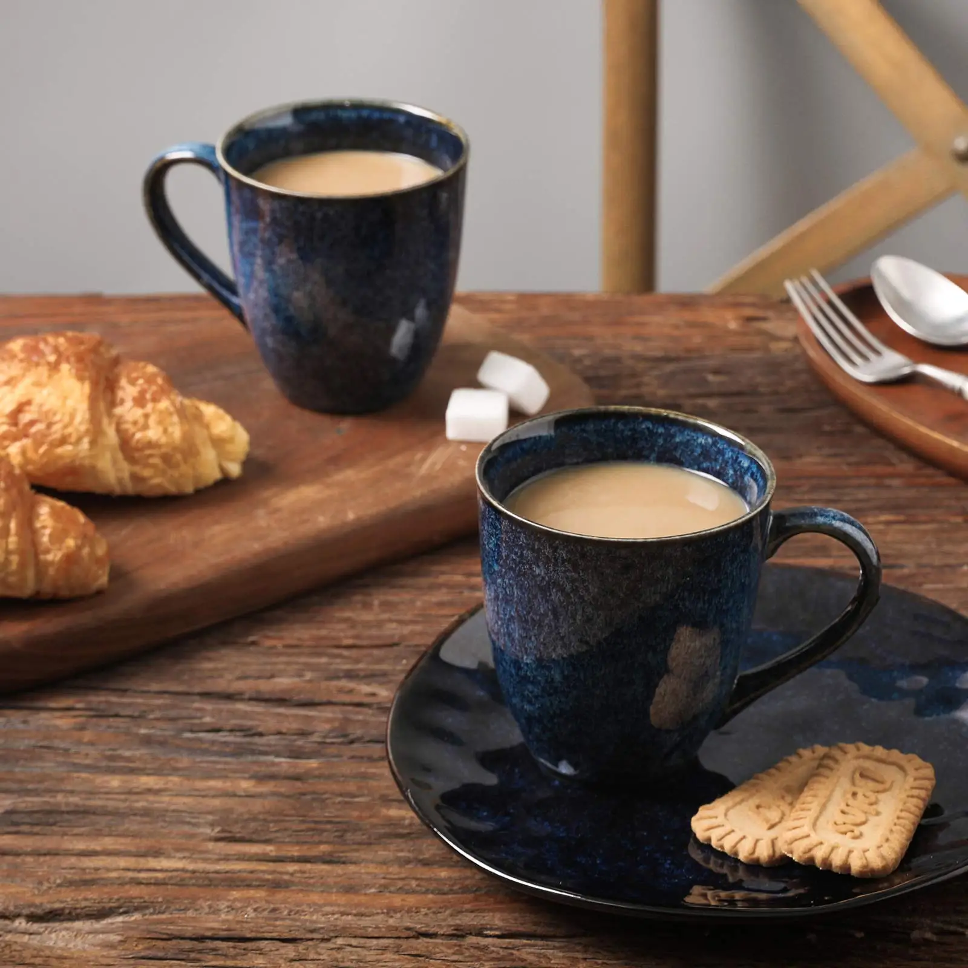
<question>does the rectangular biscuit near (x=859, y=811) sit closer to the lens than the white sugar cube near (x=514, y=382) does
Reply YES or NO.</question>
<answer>YES.</answer>
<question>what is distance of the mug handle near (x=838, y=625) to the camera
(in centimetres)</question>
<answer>62.6 cm.</answer>
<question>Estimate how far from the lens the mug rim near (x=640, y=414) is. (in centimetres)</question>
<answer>65.2 cm.</answer>
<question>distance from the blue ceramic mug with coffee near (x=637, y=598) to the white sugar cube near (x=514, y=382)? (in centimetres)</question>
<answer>29.3 cm.</answer>
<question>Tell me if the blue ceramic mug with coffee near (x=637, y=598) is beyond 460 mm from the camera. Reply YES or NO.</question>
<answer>YES.</answer>
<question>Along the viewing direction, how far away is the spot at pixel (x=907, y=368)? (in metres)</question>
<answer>0.873 m.</answer>
